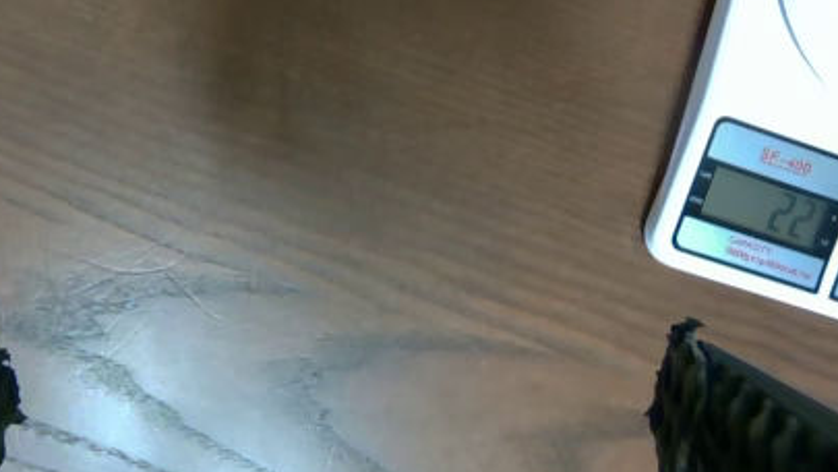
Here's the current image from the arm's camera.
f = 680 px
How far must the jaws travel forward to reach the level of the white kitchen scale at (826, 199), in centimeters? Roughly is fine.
16

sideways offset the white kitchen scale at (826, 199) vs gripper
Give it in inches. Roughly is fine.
8 right

